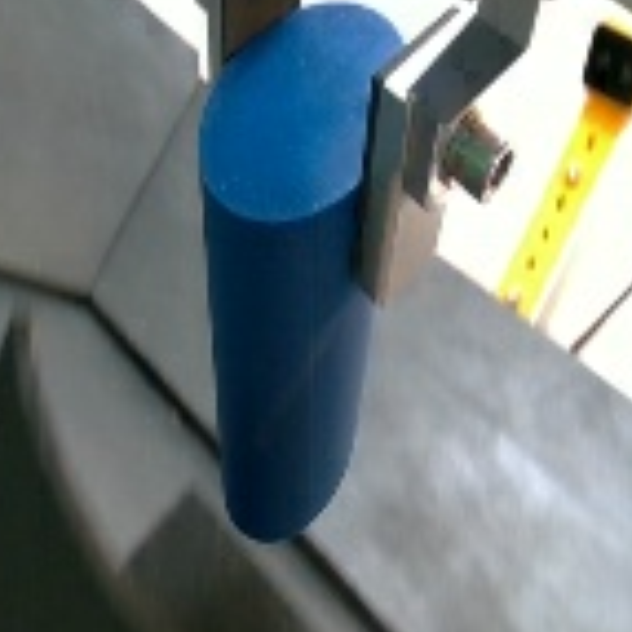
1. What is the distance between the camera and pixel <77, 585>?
Its depth is about 14.1cm.
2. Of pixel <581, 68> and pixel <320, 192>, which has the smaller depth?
I'd say pixel <320, 192>.
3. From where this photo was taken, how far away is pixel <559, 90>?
Maybe 56.6cm.
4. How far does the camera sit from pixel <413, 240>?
Estimated at 12.0cm.
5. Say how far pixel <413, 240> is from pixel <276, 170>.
I'd say 2.5cm.
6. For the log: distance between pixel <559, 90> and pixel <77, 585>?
roughly 52.1cm
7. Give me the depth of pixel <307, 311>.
Somewhere near 12.7cm.
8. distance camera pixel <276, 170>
It's about 12.1cm away.
